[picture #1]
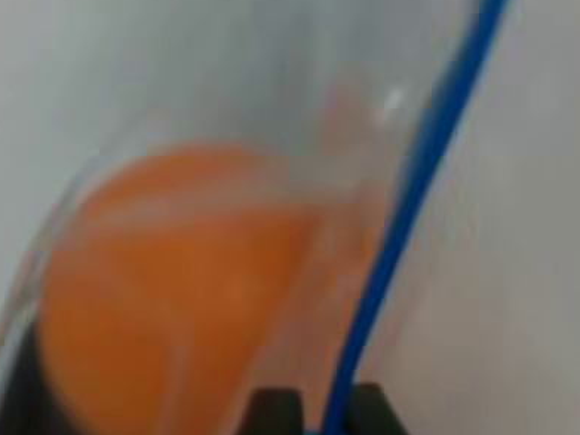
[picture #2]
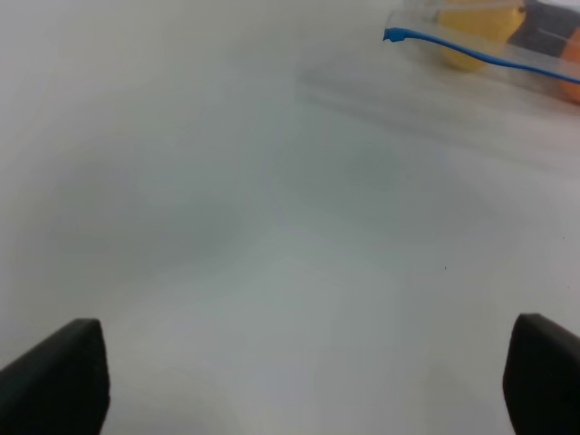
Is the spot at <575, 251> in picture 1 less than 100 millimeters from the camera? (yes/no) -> No
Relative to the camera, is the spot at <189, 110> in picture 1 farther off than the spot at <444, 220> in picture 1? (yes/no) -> Yes
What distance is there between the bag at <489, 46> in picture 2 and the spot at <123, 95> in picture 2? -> 312 millimeters
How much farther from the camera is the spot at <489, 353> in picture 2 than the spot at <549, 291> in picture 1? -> 94 millimeters
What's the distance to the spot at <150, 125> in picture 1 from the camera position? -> 358 millimeters
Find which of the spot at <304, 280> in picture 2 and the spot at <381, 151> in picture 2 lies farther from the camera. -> The spot at <381, 151> in picture 2
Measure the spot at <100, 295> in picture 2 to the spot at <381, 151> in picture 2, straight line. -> 235 millimeters
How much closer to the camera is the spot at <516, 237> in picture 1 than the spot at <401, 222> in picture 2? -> 144 millimeters
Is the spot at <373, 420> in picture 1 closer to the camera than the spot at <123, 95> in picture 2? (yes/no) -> Yes
